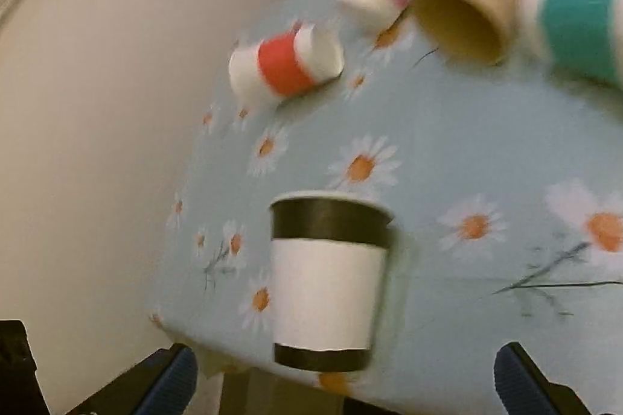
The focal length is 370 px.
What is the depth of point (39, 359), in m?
0.523
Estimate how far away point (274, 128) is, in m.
0.360
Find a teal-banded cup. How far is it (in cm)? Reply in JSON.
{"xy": [620, 32], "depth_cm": 10.9}
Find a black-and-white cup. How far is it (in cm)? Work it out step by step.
Pixel: (328, 247)
Endpoints: (331, 192), (331, 371)
Size in pixels = 371 - 192 = 179 px
Physical size ~ 9.3 cm
Depth = focal length * physical size / size in pixels = 370 * 9.3 / 179 = 19.2 cm
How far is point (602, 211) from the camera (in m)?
0.151
